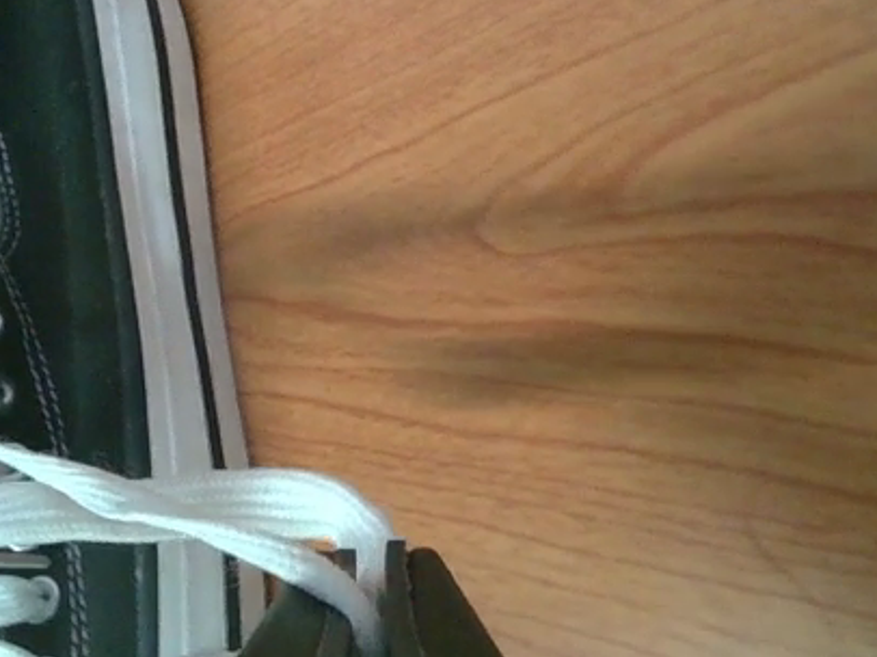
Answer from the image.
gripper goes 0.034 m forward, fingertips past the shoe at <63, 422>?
no
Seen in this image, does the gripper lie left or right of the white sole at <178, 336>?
right
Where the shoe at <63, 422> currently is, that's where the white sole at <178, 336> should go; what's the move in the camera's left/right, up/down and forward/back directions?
left 0.02 m, down 0.02 m and back 0.01 m
